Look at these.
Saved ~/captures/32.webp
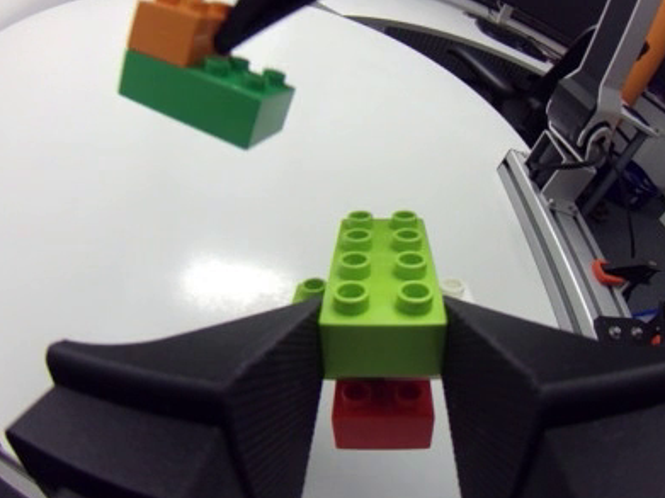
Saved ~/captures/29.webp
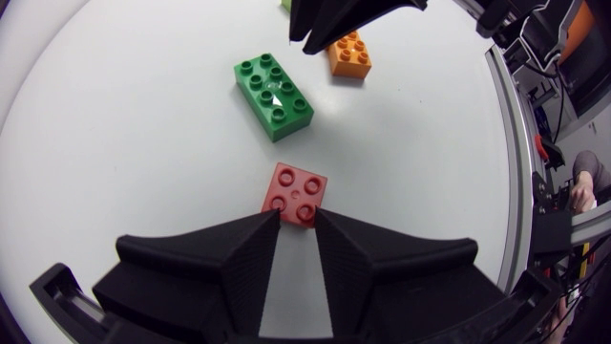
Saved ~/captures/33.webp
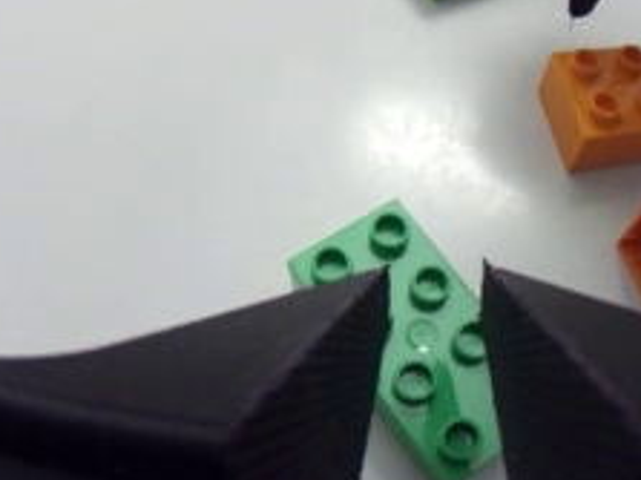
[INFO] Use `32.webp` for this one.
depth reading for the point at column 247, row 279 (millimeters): 280
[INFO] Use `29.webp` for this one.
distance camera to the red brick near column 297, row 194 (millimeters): 122
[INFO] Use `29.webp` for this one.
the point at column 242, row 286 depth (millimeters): 56
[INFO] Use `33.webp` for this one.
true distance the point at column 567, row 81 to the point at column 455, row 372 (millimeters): 90
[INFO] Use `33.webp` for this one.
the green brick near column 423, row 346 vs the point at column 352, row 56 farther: point at column 352, row 56
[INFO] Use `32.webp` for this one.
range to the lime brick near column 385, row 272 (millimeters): 114
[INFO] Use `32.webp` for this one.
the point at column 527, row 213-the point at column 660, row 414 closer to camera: point at column 660, row 414
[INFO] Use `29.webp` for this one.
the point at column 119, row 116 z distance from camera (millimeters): 144
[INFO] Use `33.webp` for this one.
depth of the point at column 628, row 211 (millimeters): 174
